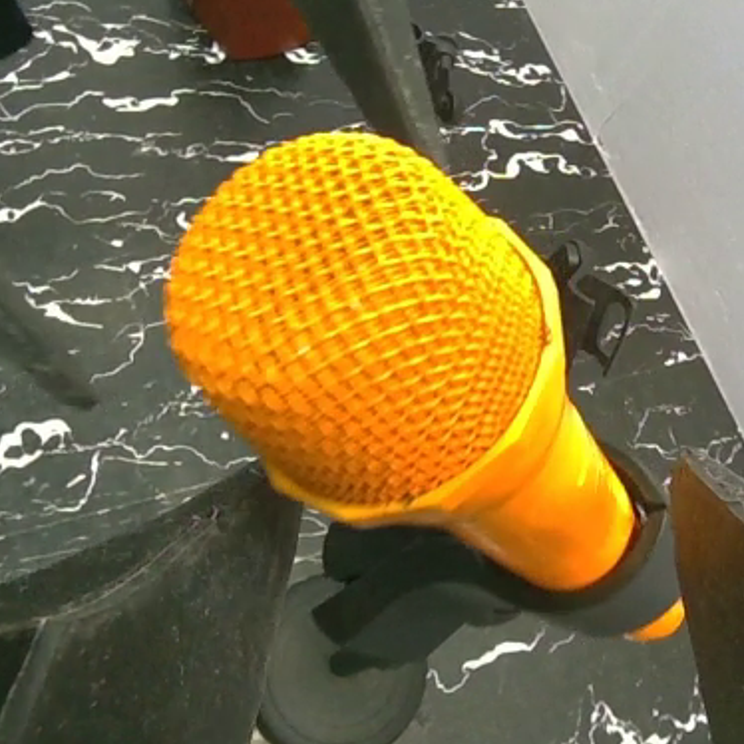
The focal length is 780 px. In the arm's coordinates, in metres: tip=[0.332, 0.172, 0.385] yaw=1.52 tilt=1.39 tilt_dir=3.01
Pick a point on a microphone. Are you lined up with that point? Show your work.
Microphone: at (363, 323)
Where the gripper would land if it went straight down: (382, 558)
Gap right in the image ≈ -0.038 m
Gap up in the image ≈ -0.009 m, ignoring height (the point only appears above the landing spot because of the viewpoint)
Image right, in the arm's axes = (cos(yaw), sin(yaw)) = (cos(1.52), sin(1.52)) = (0.051, 0.999)
Image up, in the arm's axes = (-sin(yaw), cos(yaw)) = (-0.999, 0.051)
Move = gap right · image right + gap up · image up = -0.038 · (0.051, 0.999) + (-0.009) · (-0.999, 0.051) = (0.007, -0.038) m
Goal = tip + move = (0.332, 0.172) + (0.007, -0.038) = (0.339, 0.134) m
Distance to move = √(0.007² + (-0.038)²) = 0.039 m
Lined up (within 0.02 m)? 0.039 ≥ 0.02, so no
